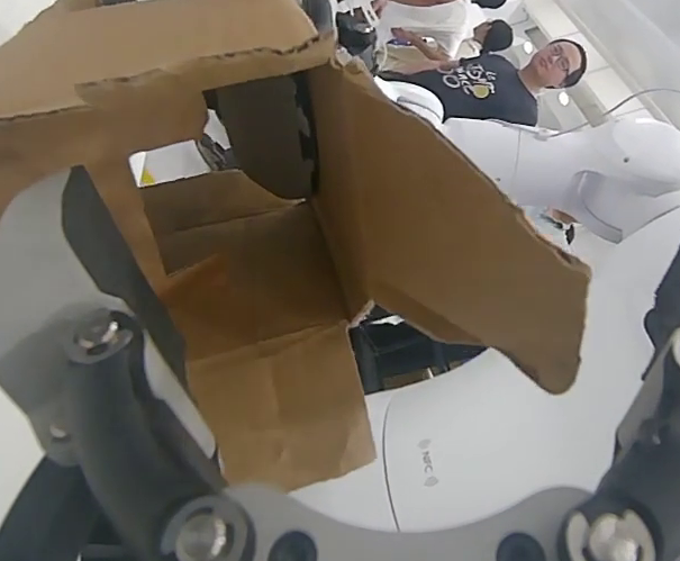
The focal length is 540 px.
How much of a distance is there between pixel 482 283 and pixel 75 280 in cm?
7.0

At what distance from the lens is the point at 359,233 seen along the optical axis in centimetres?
13.4

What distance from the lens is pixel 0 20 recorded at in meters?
0.445

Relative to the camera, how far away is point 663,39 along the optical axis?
3869 millimetres

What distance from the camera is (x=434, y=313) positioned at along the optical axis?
12.3 centimetres

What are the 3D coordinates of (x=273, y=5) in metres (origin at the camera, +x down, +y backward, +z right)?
(-0.071, -0.133, -0.018)

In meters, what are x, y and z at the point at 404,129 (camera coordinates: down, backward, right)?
(-0.029, -0.102, 0.012)

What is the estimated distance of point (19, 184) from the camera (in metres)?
0.110

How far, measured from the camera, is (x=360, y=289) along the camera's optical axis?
0.479ft

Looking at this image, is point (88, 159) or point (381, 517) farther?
point (381, 517)

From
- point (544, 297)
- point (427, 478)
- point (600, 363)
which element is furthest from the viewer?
point (427, 478)

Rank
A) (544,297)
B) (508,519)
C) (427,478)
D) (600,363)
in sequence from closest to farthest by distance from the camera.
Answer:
(508,519), (544,297), (600,363), (427,478)

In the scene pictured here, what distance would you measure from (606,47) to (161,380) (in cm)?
544.7

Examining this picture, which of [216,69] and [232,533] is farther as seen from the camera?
[216,69]

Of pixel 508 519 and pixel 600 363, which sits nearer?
pixel 508 519

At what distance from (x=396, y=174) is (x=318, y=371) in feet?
0.196

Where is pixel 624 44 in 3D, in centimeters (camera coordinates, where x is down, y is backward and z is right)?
(-207.0, -424.5, 252.8)

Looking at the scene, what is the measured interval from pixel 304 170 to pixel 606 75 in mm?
5203

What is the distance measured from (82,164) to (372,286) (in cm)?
7.0

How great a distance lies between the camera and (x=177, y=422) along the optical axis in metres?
0.081

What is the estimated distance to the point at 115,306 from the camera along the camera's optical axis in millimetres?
89

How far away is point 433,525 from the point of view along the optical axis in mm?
460

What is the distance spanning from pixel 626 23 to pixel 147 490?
5.329 m
